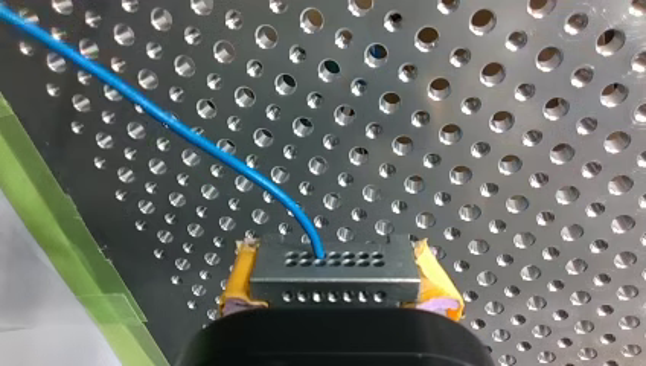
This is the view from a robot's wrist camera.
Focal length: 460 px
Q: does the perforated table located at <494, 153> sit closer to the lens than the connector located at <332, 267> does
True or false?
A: false
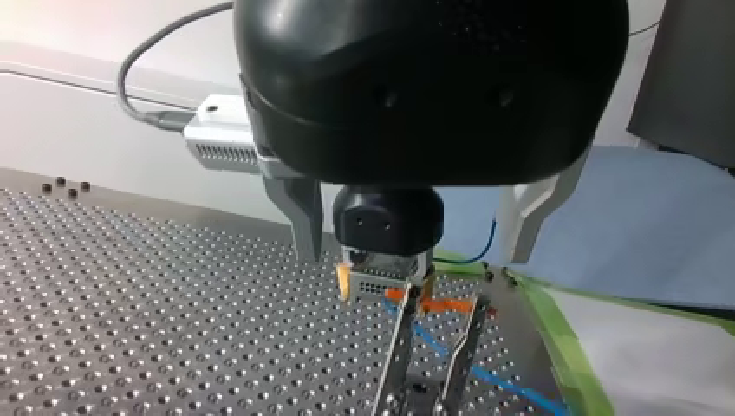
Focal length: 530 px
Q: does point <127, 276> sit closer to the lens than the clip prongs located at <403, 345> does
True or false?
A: false
